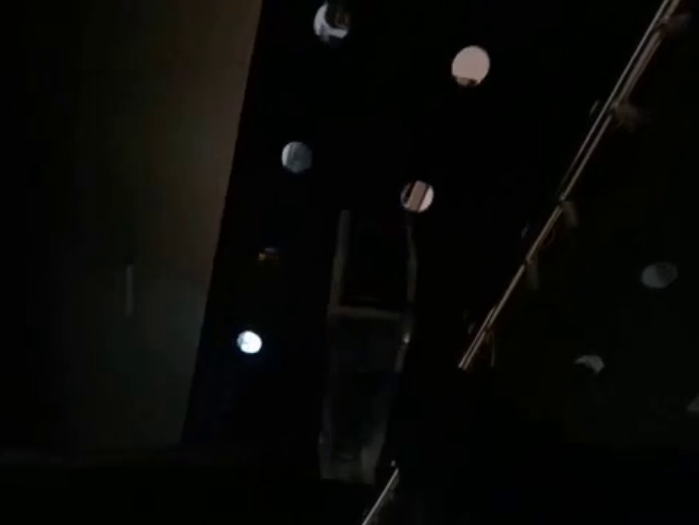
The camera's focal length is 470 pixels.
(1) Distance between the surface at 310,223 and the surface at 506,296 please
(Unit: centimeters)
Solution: Estimated: 6 centimeters.
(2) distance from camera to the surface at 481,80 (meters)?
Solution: Looks like 0.10 meters.
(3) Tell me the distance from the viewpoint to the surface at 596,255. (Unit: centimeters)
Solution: 12 centimeters, roughly.
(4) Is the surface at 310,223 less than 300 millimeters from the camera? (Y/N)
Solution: Y
